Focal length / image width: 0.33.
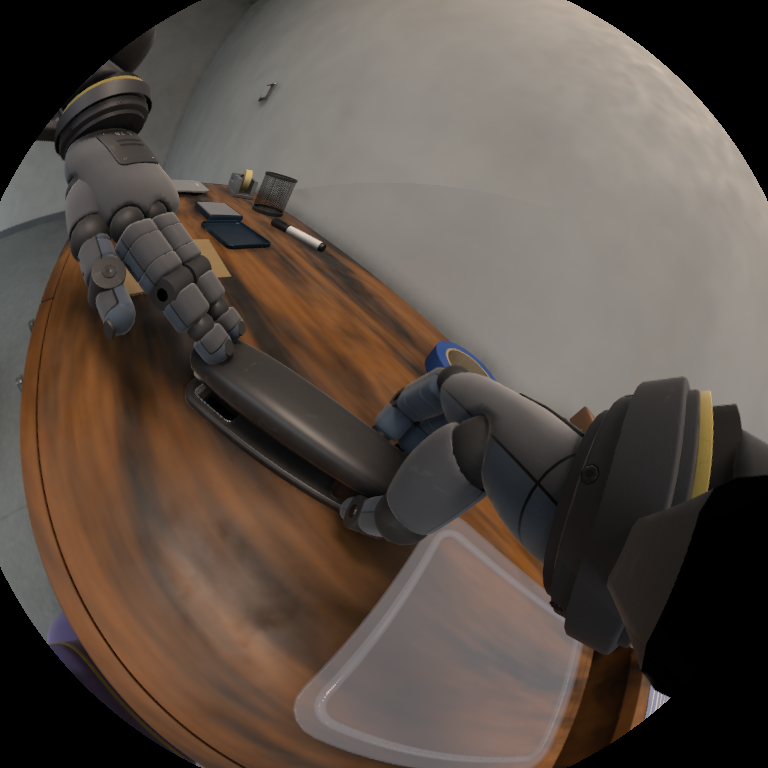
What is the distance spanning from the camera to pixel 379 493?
0.379 feet

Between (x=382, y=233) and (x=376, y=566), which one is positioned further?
(x=382, y=233)

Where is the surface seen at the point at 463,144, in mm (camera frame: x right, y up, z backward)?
(136, 408, -286)

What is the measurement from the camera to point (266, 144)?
1.704 feet

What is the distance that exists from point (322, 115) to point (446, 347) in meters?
0.701

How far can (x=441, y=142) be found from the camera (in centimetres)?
30.3

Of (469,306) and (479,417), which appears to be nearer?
(479,417)

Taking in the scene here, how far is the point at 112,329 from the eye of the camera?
5.6cm

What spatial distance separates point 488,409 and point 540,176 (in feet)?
1.383

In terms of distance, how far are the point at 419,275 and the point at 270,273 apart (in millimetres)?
251

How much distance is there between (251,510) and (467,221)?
44.9 cm

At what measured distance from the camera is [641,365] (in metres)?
0.245

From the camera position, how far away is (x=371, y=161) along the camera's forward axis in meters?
0.384

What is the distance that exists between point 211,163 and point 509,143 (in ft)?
4.657

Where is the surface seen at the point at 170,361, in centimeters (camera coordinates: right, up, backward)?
(-15.1, 1.6, -13.7)

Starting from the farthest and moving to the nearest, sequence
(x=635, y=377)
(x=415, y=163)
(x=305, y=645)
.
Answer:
(x=415, y=163) > (x=635, y=377) > (x=305, y=645)

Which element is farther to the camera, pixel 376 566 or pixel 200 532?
pixel 376 566

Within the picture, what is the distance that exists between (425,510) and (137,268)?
0.147m

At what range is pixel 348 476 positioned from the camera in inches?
4.45

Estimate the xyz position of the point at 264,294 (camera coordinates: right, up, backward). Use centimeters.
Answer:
(-13.0, 9.7, -24.6)

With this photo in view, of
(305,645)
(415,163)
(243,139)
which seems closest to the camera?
(305,645)

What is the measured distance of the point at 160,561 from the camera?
0.066 m

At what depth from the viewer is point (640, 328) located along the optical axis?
9.21 inches
